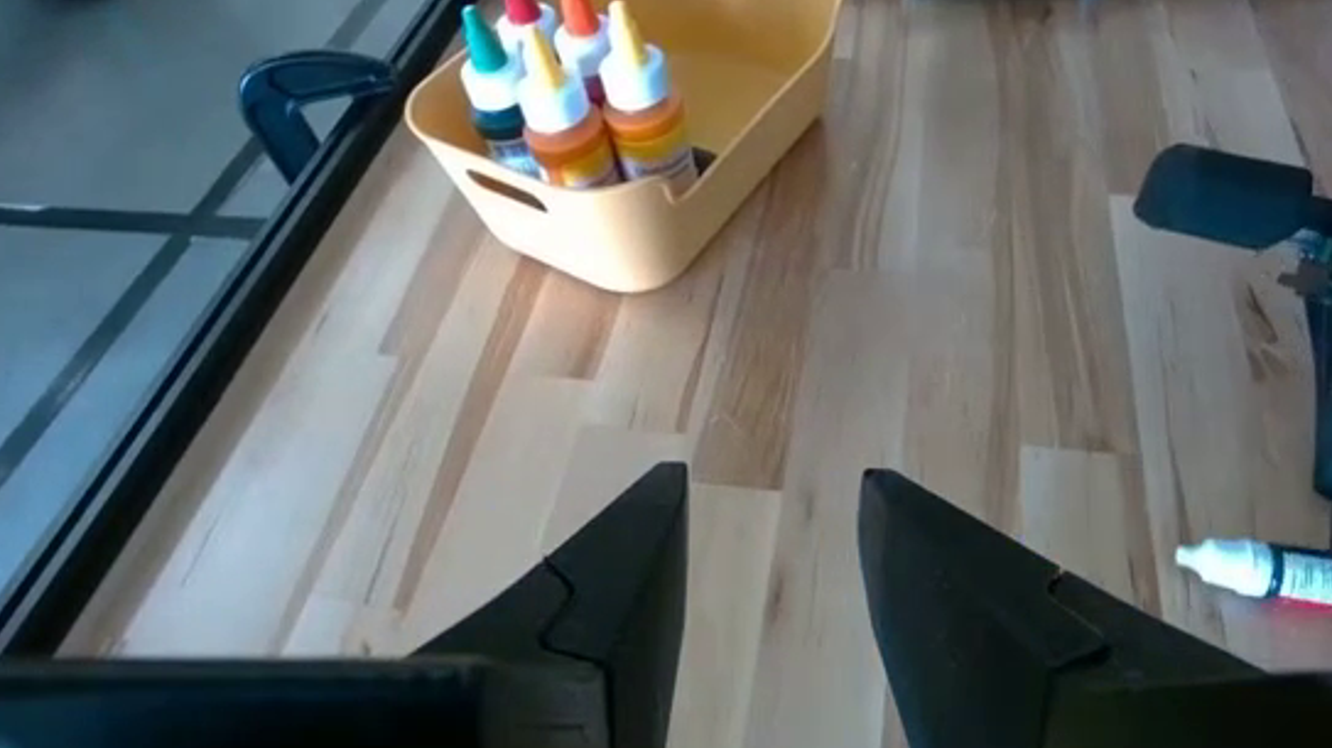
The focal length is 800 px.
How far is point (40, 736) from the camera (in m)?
0.034
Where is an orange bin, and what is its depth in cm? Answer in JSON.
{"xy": [742, 33], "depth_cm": 46.1}
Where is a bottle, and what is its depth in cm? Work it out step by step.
Location: (643, 114)
Endpoints: (604, 111), (669, 89)
Size in pixels = sqrt((669 - 604)**2 + (111 - 89)**2) = 69 px
True size ~ 3.0 cm
Distance from the camera = focal length * true size / size in pixels = 800 * 3.0 / 69 = 34.8 cm
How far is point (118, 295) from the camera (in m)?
1.777
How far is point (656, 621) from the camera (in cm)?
7.7
